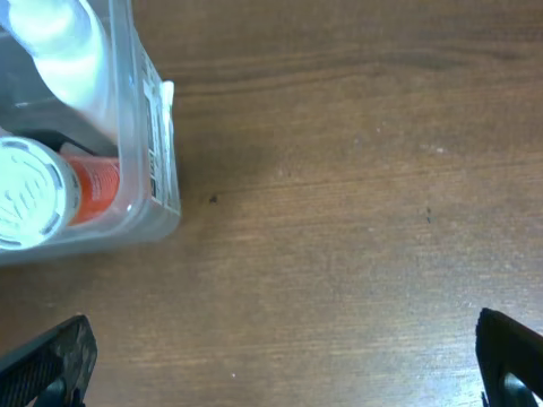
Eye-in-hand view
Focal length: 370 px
Can you tell me whether point 72,205 or point 509,91 is closer to the camera? Tell me briefly. Going with point 72,205.
Can you tell me whether point 49,137 or point 190,317 is closer to the camera? Tell me briefly. Going with point 49,137.
i need the depth for point 310,132
I need it in mm. A rough figure will do. Tell me briefly. 253 mm, roughly.
I'd like the distance from the camera to point 424,170. I need it in mm. A rough figure will do. Tell me briefly. Approximately 244 mm.
distance point 509,91 and point 72,205
I need it in mm. A rough figure will do. Tell me briefly. Looks like 277 mm.
Using depth, how far is point 310,132 from point 190,317? I need it in mm. A rough figure will do. Tell me briefly. Roughly 146 mm in a straight line.
How far into the scene is point 143,347, counting from the camera? I need it in mm. A rough figure will do. Answer in a sentence. The depth is 232 mm.
